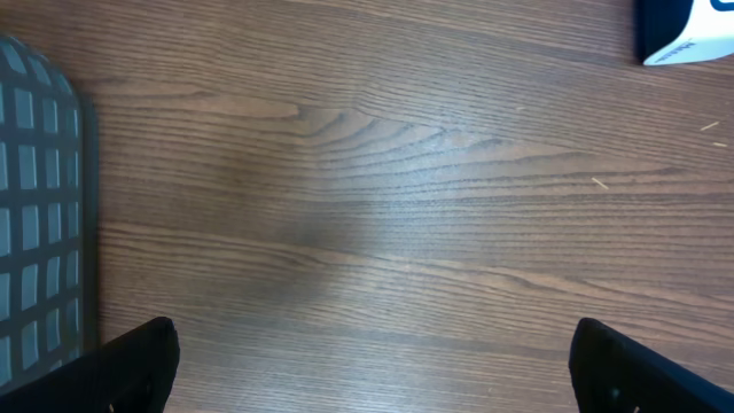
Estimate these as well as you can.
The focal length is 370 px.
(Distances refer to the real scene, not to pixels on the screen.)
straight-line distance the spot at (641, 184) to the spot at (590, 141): 6.8 cm
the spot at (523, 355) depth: 35.8 cm
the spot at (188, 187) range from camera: 32.3 cm
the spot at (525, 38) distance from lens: 33.8 cm
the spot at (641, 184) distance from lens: 35.7 cm
